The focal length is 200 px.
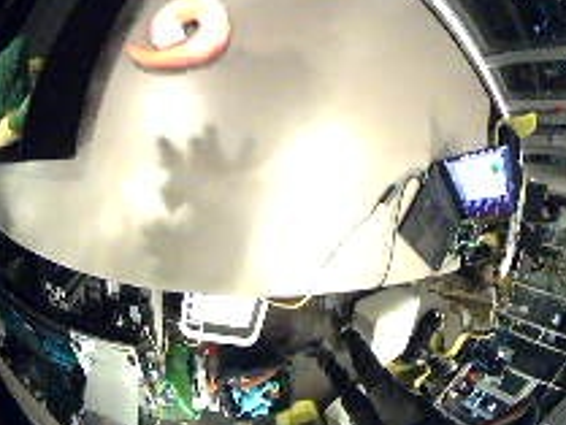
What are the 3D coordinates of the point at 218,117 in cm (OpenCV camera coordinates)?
(-10.5, -14.3, 29.4)

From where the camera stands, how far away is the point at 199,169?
0.303 m

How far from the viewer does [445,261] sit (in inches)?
25.93

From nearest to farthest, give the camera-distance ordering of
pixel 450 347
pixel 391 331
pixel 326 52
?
pixel 326 52
pixel 391 331
pixel 450 347

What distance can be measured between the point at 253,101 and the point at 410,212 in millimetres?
468

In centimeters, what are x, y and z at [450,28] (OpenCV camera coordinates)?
(145.0, -167.9, 95.9)

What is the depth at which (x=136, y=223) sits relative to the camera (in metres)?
0.288

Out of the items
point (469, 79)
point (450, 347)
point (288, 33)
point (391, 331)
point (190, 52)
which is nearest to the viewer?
point (190, 52)

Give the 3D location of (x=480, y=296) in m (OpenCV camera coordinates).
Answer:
(1.260, 0.609, 0.899)

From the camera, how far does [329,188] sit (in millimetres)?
390

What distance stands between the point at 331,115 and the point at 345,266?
1.088 feet

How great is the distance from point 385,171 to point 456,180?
0.298 m

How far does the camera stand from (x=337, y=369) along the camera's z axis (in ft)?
3.887

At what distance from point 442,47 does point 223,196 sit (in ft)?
2.734

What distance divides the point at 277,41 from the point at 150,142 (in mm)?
268

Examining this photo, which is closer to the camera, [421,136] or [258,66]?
[258,66]

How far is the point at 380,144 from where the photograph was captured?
414 millimetres

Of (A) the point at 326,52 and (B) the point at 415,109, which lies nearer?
(A) the point at 326,52

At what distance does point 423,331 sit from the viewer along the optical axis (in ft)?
6.283

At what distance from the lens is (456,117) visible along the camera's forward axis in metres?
0.508

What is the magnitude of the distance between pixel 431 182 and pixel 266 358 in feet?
3.867

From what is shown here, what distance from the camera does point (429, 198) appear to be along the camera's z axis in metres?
0.500
